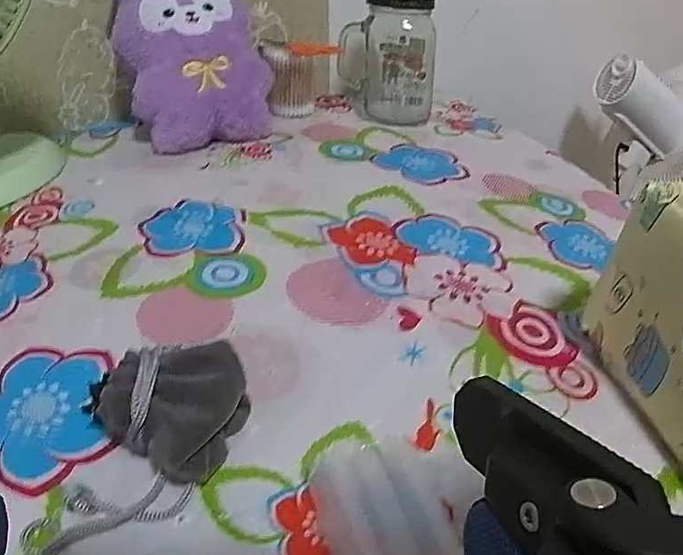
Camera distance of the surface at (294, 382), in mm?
around 255 mm
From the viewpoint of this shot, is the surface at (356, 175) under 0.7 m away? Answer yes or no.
yes
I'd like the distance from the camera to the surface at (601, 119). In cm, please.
around 89.9 cm
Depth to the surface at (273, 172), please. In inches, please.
around 18.0 in
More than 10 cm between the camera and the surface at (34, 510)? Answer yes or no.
yes
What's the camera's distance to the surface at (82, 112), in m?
around 0.560 m
